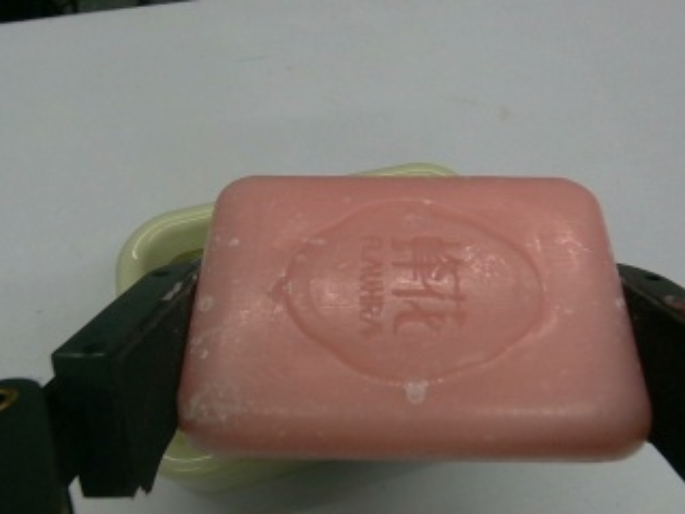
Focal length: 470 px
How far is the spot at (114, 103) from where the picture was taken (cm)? 22.3 cm from the camera.
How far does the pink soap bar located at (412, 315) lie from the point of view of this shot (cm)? Close to 7.6 cm.
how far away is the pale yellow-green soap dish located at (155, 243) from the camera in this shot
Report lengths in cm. Roughly 15.3 cm from the viewpoint.
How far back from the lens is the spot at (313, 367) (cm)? I'd say 7.3 cm.
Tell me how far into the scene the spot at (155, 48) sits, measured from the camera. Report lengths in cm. 24.2 cm, roughly.
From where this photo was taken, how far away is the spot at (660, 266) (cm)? It's roughly 18.4 cm from the lens.
